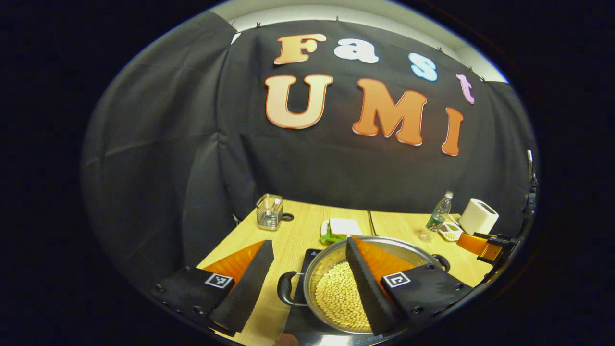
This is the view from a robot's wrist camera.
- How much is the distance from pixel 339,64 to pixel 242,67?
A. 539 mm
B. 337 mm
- A
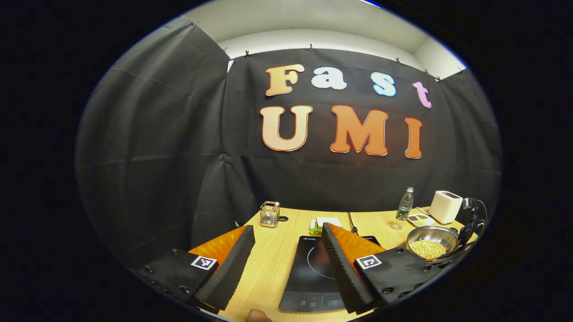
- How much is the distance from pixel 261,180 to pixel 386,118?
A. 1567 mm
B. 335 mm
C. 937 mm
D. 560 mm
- C
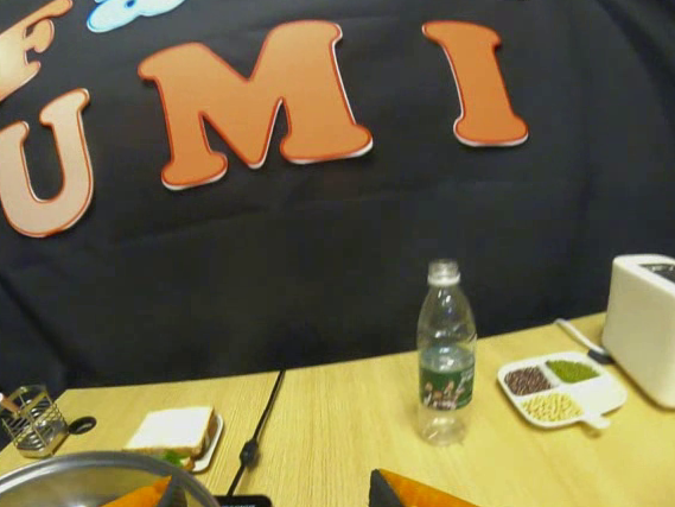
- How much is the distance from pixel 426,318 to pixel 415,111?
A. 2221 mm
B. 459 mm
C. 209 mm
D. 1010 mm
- B
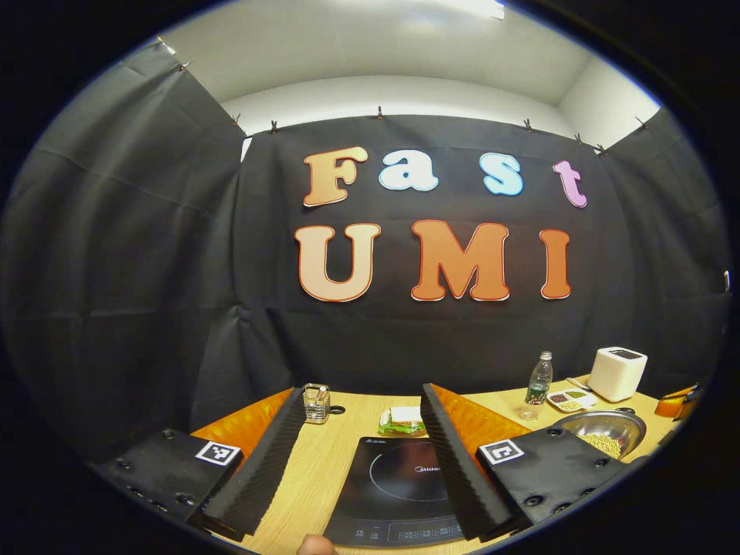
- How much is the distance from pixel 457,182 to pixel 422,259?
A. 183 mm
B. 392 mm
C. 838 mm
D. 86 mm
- B
